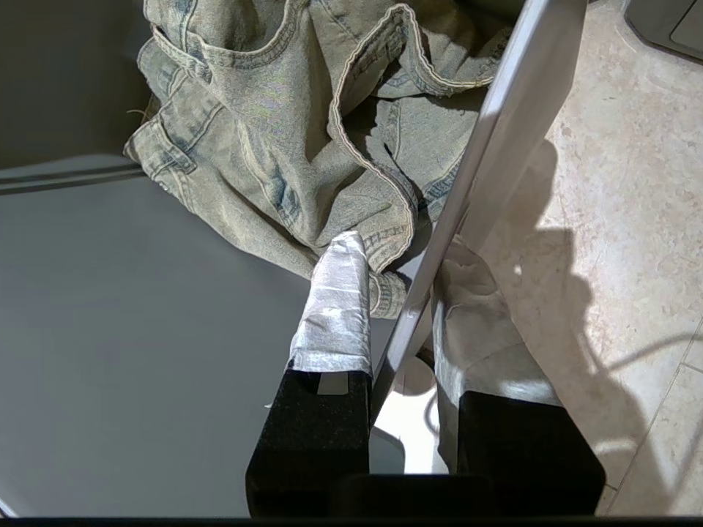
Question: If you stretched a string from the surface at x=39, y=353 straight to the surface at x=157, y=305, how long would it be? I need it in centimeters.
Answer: 6.3

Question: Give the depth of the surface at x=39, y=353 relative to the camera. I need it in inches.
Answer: 8.8

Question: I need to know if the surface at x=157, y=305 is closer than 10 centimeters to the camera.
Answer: no

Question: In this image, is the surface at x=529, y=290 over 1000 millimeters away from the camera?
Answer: no

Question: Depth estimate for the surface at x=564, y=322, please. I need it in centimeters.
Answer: 69.2

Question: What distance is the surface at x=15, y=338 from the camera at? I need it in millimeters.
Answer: 224

